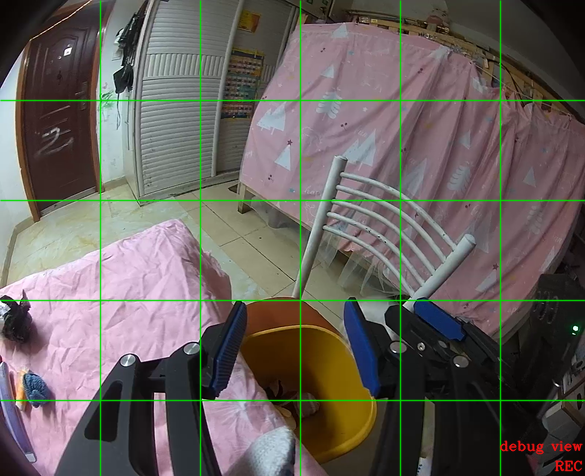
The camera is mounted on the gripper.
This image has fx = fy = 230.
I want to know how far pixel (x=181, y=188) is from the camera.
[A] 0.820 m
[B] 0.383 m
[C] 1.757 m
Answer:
C
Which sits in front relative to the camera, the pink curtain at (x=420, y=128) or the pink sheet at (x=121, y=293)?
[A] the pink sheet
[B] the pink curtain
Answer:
A
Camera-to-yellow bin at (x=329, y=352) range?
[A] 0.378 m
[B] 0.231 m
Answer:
A
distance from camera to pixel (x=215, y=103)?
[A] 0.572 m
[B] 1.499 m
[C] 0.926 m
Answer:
B
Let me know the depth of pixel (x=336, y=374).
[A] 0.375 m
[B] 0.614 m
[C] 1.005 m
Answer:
A
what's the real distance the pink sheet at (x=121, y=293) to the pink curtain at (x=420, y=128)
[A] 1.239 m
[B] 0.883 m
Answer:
A
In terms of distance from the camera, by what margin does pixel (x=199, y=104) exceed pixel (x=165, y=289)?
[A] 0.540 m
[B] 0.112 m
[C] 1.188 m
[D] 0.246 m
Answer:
C
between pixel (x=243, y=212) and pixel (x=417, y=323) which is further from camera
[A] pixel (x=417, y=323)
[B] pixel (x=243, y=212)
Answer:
B
